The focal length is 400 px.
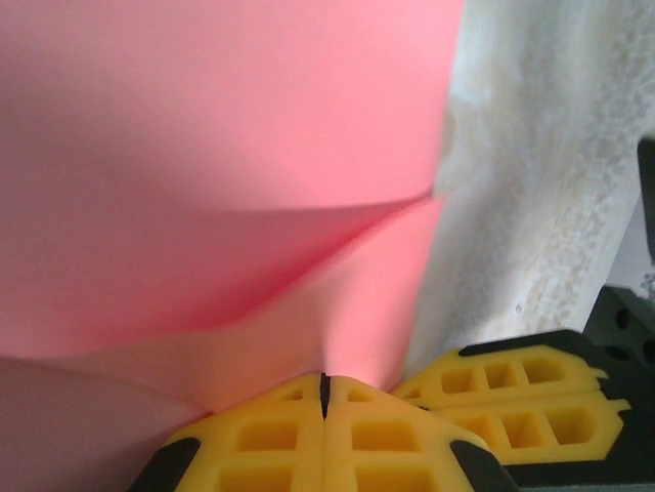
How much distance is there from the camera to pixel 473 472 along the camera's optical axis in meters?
0.056

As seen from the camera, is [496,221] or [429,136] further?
[496,221]

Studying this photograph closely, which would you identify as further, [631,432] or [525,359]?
[525,359]

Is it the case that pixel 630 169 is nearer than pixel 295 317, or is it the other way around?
pixel 295 317

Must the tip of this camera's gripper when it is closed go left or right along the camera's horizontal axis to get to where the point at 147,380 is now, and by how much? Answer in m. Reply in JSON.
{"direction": "left", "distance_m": 0.026}

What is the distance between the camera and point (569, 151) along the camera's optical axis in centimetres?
19.8

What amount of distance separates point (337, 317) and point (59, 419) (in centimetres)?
5.4

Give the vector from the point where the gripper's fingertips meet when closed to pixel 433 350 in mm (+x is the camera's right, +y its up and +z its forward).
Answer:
(40, -2, 51)

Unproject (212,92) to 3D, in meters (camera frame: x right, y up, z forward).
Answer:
(-0.015, 0.021, 0.054)

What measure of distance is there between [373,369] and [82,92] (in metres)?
0.093

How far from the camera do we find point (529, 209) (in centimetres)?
17.9

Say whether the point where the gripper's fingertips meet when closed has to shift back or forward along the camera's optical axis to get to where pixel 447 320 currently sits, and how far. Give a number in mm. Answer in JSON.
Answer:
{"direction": "forward", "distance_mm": 53}

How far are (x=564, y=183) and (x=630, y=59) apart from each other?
97mm

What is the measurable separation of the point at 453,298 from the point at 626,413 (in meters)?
0.059

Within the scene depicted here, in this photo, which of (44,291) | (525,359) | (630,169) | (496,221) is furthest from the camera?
(630,169)

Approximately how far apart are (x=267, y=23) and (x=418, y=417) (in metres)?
0.069

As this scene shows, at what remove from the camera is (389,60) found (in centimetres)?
7.9

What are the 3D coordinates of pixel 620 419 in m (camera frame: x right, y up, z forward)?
(0.073, -0.041, 0.096)

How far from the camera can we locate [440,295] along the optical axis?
13.5 centimetres

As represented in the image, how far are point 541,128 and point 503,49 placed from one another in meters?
0.059

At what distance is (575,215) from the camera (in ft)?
0.842

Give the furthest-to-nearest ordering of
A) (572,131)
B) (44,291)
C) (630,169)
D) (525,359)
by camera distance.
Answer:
(630,169) → (572,131) → (525,359) → (44,291)

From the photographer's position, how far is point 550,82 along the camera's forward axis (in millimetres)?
149

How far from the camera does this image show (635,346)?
0.398ft

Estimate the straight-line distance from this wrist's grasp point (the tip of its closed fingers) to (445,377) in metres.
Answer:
0.051

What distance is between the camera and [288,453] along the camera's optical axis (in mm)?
61

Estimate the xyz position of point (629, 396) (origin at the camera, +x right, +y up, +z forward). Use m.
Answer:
(0.079, -0.038, 0.102)
